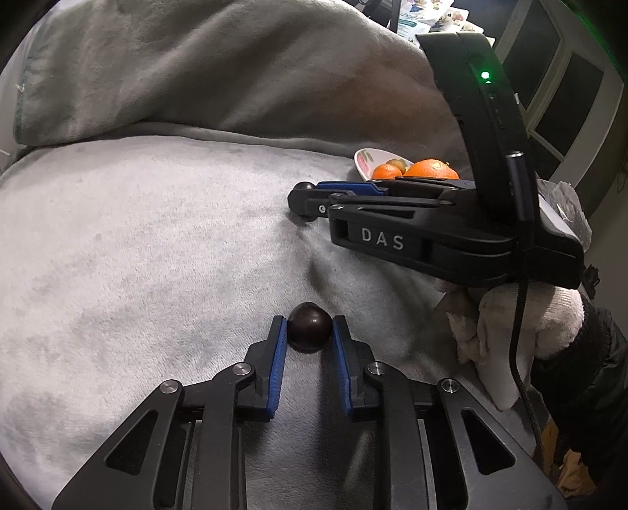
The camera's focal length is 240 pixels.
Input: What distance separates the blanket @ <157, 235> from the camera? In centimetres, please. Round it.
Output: 13 centimetres.
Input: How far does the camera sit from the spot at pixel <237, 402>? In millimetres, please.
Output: Close to 66 millimetres.
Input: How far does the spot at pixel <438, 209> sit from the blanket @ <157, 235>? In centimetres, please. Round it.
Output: Estimated: 16 centimetres.
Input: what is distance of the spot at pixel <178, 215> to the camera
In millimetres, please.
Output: The camera is 149 millimetres from the spot at pixel <178, 215>.
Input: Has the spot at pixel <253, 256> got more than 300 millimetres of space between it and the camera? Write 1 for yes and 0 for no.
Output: 0
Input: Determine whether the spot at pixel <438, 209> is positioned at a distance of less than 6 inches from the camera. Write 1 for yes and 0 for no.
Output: 1
